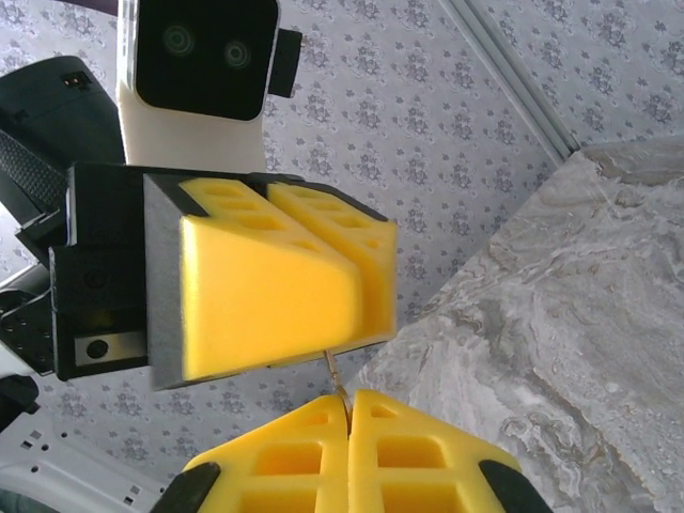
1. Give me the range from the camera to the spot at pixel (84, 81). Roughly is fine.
19 cm
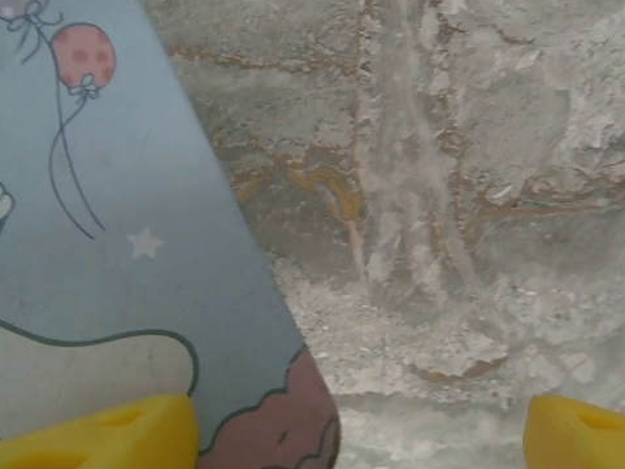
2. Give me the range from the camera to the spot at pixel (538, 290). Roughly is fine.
20 cm
